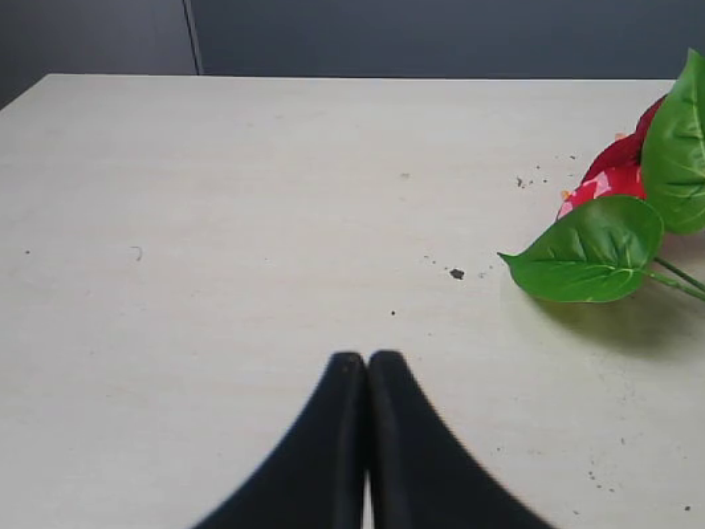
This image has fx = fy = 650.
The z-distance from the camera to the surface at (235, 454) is 30.9 cm.
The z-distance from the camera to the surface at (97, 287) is 40.7 cm.
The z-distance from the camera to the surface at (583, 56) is 80.6 cm.
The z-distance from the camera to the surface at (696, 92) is 34.5 cm.
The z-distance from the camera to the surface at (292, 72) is 87.0 cm.
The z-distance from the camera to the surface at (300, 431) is 8.9 cm.
